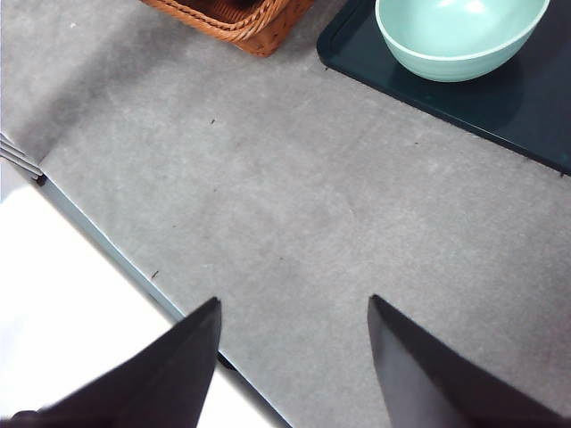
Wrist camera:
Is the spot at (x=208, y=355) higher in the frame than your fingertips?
No.
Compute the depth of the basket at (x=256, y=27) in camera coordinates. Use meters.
It's about 0.345 metres away.
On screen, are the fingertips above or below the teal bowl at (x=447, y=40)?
In the frame, the fingertips are below the teal bowl at (x=447, y=40).
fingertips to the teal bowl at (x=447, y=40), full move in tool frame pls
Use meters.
About 0.133 metres to the right, 0.085 metres up and 0.273 metres forward.
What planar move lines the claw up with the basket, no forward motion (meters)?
0.031 metres to the left and 0.095 metres up to line up with the basket.
